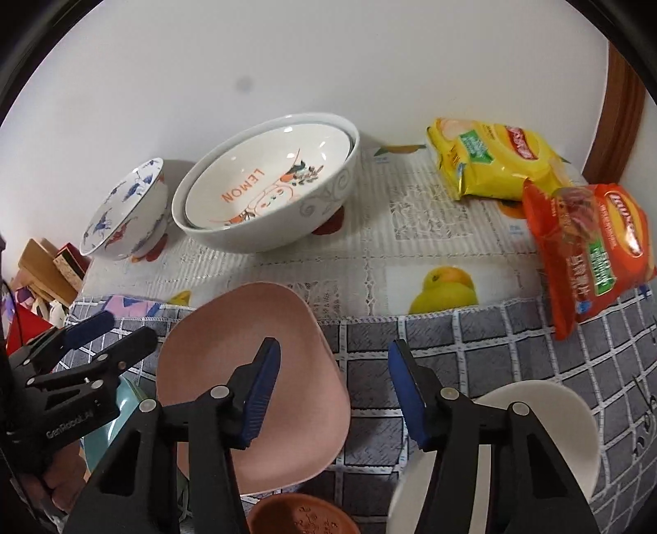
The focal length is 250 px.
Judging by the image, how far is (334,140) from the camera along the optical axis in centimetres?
23.6

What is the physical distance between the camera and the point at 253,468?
0.416 feet

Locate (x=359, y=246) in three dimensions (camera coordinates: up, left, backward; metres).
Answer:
(0.029, -0.022, -0.219)

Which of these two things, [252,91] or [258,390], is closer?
[258,390]

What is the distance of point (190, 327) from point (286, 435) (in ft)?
0.376

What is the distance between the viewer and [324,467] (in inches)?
4.29

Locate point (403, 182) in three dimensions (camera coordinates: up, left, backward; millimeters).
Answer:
(107, -76, -254)

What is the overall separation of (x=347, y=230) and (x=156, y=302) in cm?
21.2

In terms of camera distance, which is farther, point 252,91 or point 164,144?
point 164,144

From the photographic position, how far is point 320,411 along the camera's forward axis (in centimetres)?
14.0

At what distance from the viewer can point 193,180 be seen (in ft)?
0.798

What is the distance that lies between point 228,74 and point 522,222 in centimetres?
37.5

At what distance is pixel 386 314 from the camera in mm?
177

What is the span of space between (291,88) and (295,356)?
0.294 m

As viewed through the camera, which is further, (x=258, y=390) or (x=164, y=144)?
(x=164, y=144)

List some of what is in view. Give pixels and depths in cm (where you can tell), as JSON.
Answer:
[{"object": "white bowl", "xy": [546, 415]}, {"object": "teal plate", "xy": [123, 399]}, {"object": "small terracotta bowl", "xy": [300, 518]}, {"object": "pink plate", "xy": [230, 349], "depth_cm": 18.4}, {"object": "yellow snack bag", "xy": [493, 164], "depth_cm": 18.3}, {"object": "blue-patterned bowl", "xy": [123, 214]}]

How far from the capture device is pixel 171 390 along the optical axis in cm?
15.7

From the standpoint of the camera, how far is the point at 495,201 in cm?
21.8
